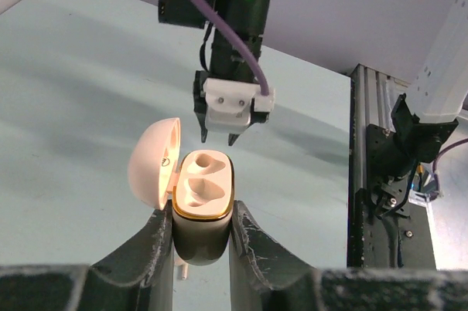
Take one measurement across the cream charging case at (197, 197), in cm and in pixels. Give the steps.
True span: about 5.3 cm
Endpoints: (147, 129), (228, 239)
Apparent span = sqrt((228 - 147)^2 + (239 - 129)^2) = 137 px
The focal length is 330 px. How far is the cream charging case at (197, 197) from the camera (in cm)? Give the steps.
Depth = focal length * true span / apparent span = 330 * 5.3 / 137 = 12.8 cm
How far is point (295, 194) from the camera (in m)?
0.528
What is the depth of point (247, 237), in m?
0.105
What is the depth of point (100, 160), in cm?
48.6
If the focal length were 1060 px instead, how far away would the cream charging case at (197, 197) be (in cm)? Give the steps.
Depth = focal length * true span / apparent span = 1060 * 5.3 / 137 = 41.0 cm
